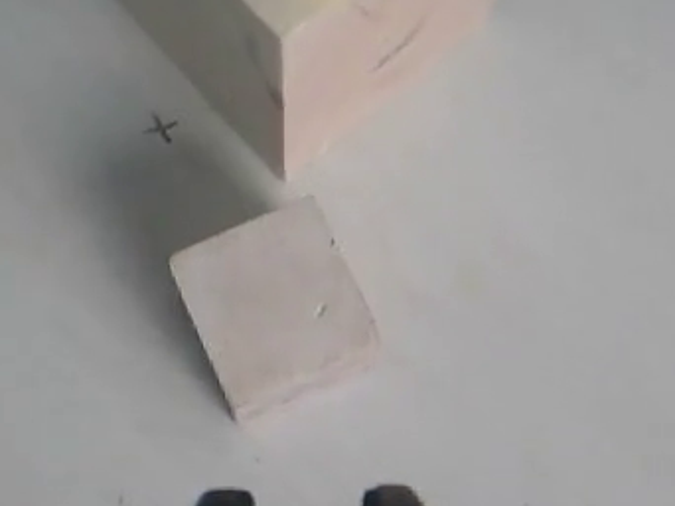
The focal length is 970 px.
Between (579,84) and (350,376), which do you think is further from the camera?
(579,84)

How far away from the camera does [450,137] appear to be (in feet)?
0.92

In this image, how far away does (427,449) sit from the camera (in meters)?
0.25

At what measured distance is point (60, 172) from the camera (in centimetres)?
27.4

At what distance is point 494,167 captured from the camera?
27.9cm

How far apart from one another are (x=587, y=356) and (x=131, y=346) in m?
0.12

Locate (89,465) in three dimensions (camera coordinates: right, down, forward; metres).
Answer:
(-0.064, 0.055, 0.249)

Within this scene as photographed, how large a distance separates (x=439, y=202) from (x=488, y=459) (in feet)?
0.24

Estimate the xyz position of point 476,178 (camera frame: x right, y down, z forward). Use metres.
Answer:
(0.039, -0.021, 0.277)

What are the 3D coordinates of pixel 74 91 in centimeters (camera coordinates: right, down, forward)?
(-7.7, -4.7, 28.3)

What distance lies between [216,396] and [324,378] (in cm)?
3.9

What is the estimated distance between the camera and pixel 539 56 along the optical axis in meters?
0.29

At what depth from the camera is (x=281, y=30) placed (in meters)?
0.20

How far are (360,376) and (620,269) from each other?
7.8 centimetres

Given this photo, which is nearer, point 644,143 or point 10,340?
point 10,340

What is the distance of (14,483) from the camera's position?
24.7cm

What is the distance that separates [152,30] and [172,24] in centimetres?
2.4

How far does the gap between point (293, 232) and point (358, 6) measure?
0.05 metres

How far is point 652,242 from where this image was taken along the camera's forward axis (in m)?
0.27

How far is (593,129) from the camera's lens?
28.3 centimetres
